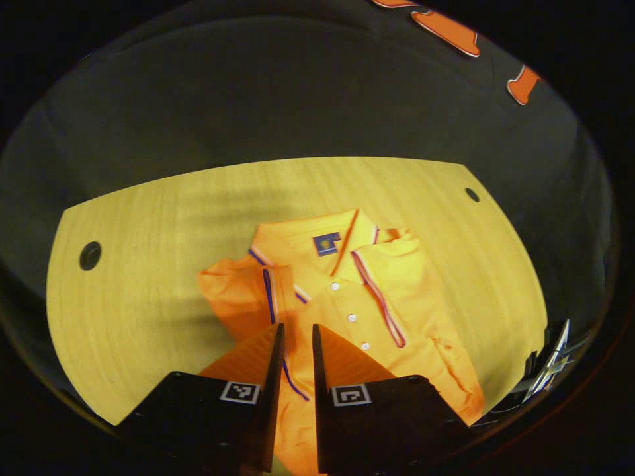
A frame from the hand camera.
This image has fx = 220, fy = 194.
farther object (the sleeve seen at [237, 301] | the point at [401, 247]): point at [401, 247]
real distance the point at [185, 171] to the shirt seen at [366, 311] (cm): 39.1
sensor-to-point at [159, 279] distance (cm): 19.9
the shirt seen at [366, 311] distance from lens (cm): 22.4
measured depth of the point at [140, 338] (cm): 15.1
estimated depth of the point at [185, 171] (cm): 31.7
which nearer the point at [208, 309] or the point at [309, 223]: point at [208, 309]
spatial distance the sleeve seen at [237, 301] to the point at [208, 309] (cm): 3.7
